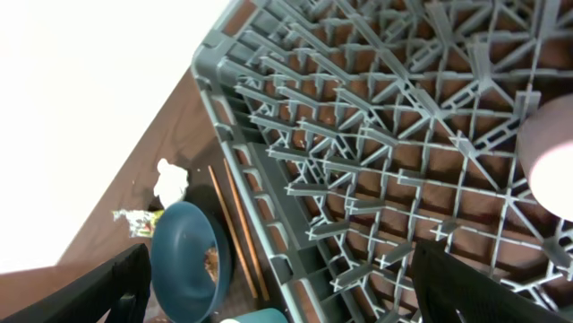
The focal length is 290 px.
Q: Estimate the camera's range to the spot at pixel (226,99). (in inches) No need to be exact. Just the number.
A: 18
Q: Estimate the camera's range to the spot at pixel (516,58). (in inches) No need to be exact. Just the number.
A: 10
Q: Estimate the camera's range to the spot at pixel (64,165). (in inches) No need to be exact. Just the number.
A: 27
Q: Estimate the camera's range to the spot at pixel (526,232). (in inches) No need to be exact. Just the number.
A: 10
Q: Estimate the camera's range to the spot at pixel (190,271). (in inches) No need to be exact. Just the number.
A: 22
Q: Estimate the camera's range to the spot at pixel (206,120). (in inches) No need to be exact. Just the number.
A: 22
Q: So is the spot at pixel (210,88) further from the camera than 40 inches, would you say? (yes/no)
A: No
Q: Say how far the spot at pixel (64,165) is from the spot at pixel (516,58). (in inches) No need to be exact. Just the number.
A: 33
